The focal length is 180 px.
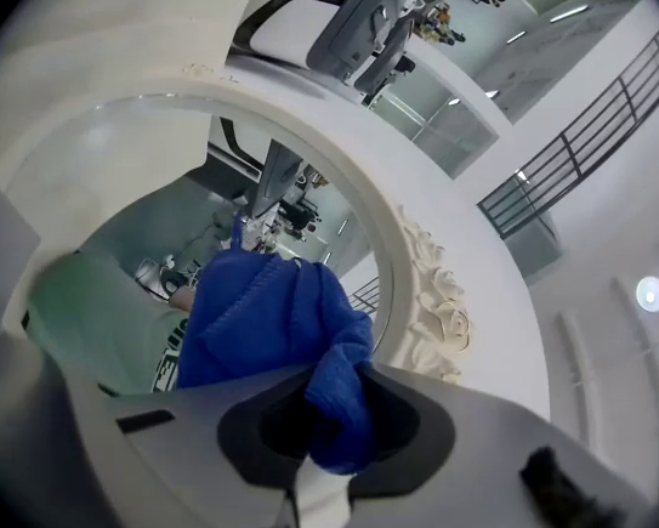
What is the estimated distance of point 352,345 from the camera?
0.314 ft

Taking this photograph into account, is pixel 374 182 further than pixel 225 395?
Yes

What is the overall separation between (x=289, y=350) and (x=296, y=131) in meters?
0.371

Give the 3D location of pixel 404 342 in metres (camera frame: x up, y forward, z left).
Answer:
(-0.065, 0.138, -0.062)

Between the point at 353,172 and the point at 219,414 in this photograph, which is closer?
the point at 219,414

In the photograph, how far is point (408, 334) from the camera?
14.4cm

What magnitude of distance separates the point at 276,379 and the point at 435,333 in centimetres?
14.5

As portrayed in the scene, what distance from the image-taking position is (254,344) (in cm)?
10.3

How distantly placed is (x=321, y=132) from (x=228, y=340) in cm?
35.7

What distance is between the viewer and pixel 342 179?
313 millimetres

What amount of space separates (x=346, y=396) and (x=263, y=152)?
962 mm

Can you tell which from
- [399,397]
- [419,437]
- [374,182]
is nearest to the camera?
[419,437]

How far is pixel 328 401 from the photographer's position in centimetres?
7.1

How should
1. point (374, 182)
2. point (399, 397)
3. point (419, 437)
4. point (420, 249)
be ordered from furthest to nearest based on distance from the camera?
1. point (374, 182)
2. point (420, 249)
3. point (399, 397)
4. point (419, 437)

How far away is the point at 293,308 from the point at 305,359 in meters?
0.032

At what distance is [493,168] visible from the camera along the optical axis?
1636 millimetres

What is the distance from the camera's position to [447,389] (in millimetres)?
60

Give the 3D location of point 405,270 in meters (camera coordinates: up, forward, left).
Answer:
(-0.007, 0.209, -0.091)

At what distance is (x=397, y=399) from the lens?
0.062 m

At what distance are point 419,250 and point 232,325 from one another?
22.0 centimetres

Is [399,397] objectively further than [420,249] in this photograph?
No

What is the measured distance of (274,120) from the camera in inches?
11.98

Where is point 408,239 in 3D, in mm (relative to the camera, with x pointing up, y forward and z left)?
(33, 233, -105)
